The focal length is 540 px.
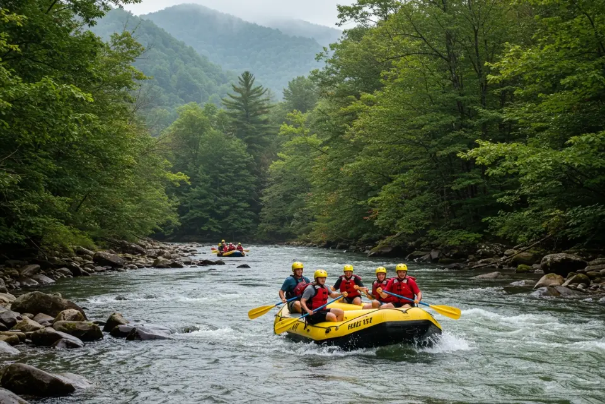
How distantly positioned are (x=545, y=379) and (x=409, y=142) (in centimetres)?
1913

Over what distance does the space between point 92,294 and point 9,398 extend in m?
9.23

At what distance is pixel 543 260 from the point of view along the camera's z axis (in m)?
16.8

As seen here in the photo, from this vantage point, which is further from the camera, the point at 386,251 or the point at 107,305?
the point at 386,251

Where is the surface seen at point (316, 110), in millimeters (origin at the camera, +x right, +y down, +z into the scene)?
(1160, -7797, 45812)

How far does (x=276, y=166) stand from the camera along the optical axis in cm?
5519

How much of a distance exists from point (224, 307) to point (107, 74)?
9.73m

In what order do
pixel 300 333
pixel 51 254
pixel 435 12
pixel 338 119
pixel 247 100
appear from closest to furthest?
1. pixel 300 333
2. pixel 51 254
3. pixel 435 12
4. pixel 338 119
5. pixel 247 100

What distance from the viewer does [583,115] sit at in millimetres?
15297

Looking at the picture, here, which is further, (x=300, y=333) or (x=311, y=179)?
(x=311, y=179)

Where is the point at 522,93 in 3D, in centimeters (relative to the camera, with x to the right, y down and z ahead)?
(709, -348, 1722)

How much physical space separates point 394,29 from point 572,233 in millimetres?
15187

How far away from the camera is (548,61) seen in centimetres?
1492

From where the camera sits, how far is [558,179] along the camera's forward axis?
16.3 m

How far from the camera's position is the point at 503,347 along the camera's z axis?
8789 millimetres

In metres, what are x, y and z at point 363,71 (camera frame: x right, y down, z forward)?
(4.19, -8.98, 36.91)

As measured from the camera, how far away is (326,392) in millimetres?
6551

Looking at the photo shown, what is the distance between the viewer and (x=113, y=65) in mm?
21094

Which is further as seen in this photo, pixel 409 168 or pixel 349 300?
pixel 409 168

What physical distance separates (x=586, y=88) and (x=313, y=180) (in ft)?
84.8

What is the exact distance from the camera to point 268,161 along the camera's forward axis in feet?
208

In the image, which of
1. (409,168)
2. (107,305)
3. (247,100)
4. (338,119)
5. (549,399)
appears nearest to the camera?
(549,399)

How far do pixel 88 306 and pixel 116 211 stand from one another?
460 inches
